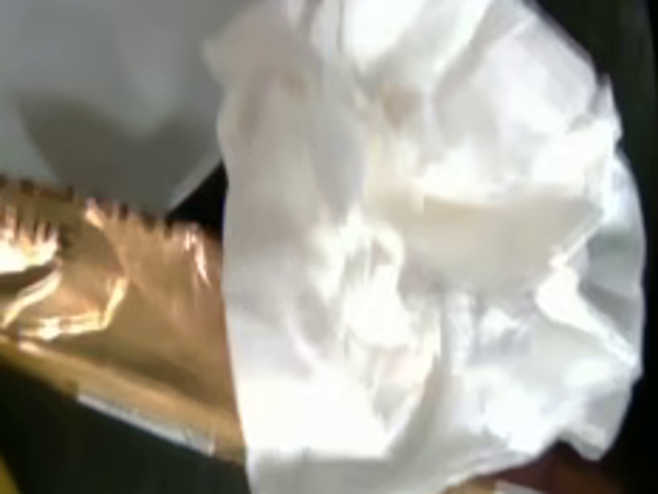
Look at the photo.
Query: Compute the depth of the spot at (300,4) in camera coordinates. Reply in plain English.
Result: From the look of it, the spot at (300,4) is 151 mm from the camera.
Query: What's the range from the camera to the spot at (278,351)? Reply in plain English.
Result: The estimated depth of the spot at (278,351) from the camera is 146 mm.
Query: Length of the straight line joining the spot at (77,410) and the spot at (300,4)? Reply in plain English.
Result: The spot at (300,4) lies at a distance from the spot at (77,410) of about 113 mm.
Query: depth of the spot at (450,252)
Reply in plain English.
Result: From the look of it, the spot at (450,252) is 144 mm from the camera.
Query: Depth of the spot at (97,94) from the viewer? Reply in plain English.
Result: From the viewpoint of this photo, the spot at (97,94) is 209 mm away.
